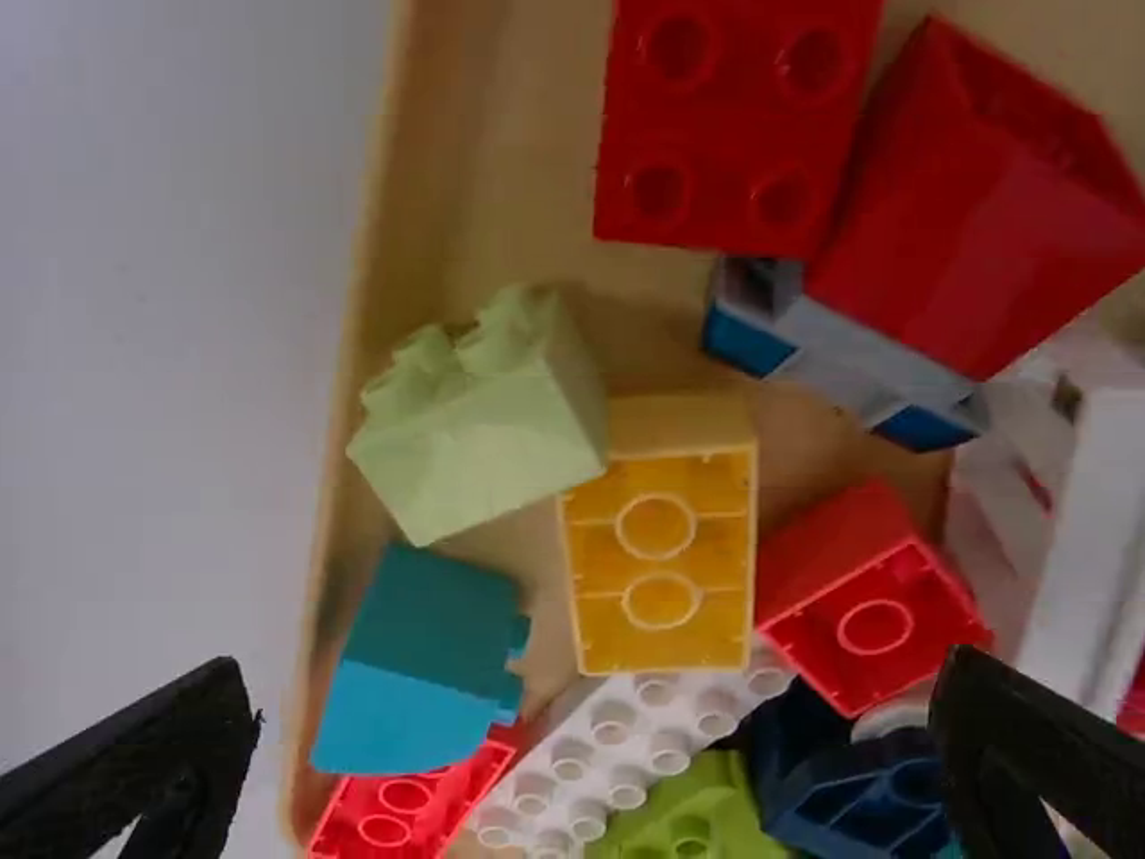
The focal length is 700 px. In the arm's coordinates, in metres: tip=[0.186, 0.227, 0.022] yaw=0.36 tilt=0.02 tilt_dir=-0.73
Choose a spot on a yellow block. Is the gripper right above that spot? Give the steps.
Yellow block: at (659, 584)
Going straight down, the gripper lands at: (588, 565)
Gap right in the picture ≈ 0.013 m
Gap up in the picture ≈ -0.006 m
Picture right, in the arm's axes = (cos(yaw), sin(yaw)) = (cos(0.36), sin(0.36)) = (0.936, 0.352)
Picture up, in the arm's axes = (-sin(yaw), cos(yaw)) = (-0.352, 0.936)
Move = gap right * picture right + gap up * picture up = 0.013 * (0.936, 0.352) + (-0.006) * (-0.352, 0.936) = (0.014, -0.001) m
Goal = tip + move = (0.186, 0.227) + (0.014, -0.001) = (0.200, 0.226) m
Distance to move = sqrt(0.014^2 + (-0.001)^2) = 0.014 m
Lined up (within 0.02 m)? 0.014 < 0.02, so yes
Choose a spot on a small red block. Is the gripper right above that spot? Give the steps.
Small red block: at (873, 591)
Going straight down, the gripper lands at: (588, 565)
Gap right in the picture ≈ 0.049 m
Gap up in the picture ≈ -0.006 m
Picture right, in the arm's axes = (cos(yaw), sin(yaw)) = (cos(0.36), sin(0.36)) = (0.936, 0.352)
Picture up, in the arm's axes = (-sin(yaw), cos(yaw)) = (-0.352, 0.936)
Move = gap right * picture right + gap up * picture up = 0.049 * (0.936, 0.352) + (-0.006) * (-0.352, 0.936) = (0.048, 0.012) m
Goal = tip + move = (0.186, 0.227) + (0.048, 0.012) = (0.234, 0.239) m
Distance to move = sqrt(0.048^2 + 0.012^2) = 0.049 m
Lined up (within 0.02 m)? 0.049 >= 0.02, so no
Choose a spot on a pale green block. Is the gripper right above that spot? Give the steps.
Pale green block: at (487, 421)
Going straight down, the gripper lands at: (588, 565)
Gap right in the picture ≈ -0.014 m
Gap up in the picture ≈ 0.031 m
Picture right, in the arm's axes = (cos(yaw), sin(yaw)) = (cos(0.36), sin(0.36)) = (0.936, 0.352)
Picture up, in the arm's axes = (-sin(yaw), cos(yaw)) = (-0.352, 0.936)
Move = gap right * picture right + gap up * picture up = -0.014 * (0.936, 0.352) + 0.031 * (-0.352, 0.936) = (-0.024, 0.024) m
Goal = tip + move = (0.186, 0.227) + (-0.024, 0.024) = (0.162, 0.251) m
Distance to move = sqrt((-0.024)^2 + 0.024^2) = 0.034 m
Lined up (within 0.02 m)? 0.034 >= 0.02, so no
